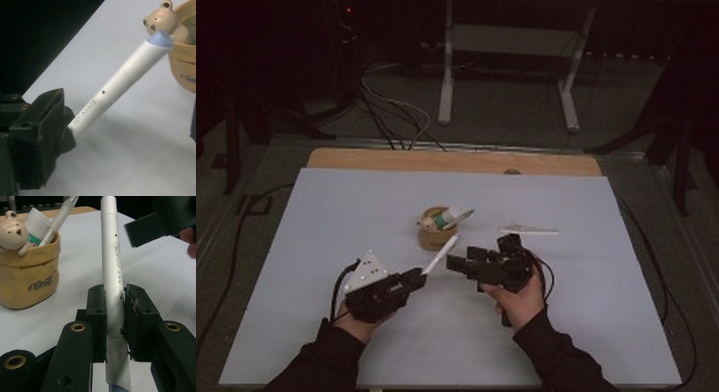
(1) Find which of the white pen at 121,80 and the point at 22,54 lies farther from the camera.
Solution: My answer is the point at 22,54.
(2) Find which of the point at 70,46 and the point at 96,187 lies farther from the camera.
Solution: My answer is the point at 70,46.
(3) Find which of the point at 88,116 and the point at 13,18 lies farther from the camera.
Solution: My answer is the point at 13,18.
(4) Find which of the point at 129,129 and the point at 193,84 lies farther from the camera.
Solution: My answer is the point at 129,129.
(5) Measure how far the point at 96,187 and the white pen at 121,80 are from each other.
Solution: Somewhere around 0.162 metres.
